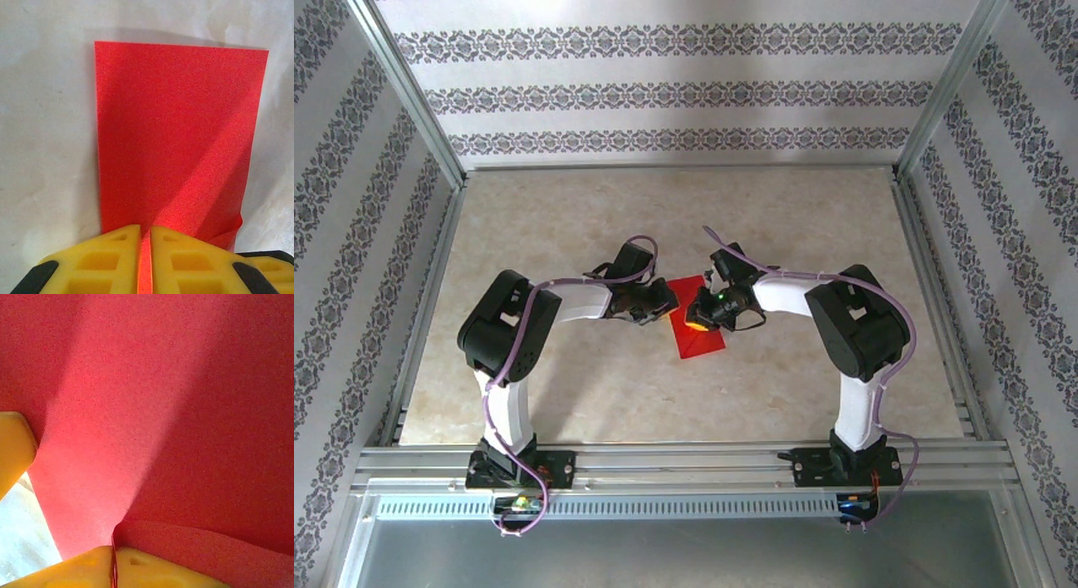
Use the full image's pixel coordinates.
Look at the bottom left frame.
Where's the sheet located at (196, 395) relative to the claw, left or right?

right

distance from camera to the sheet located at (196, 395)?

approx. 5 centimetres

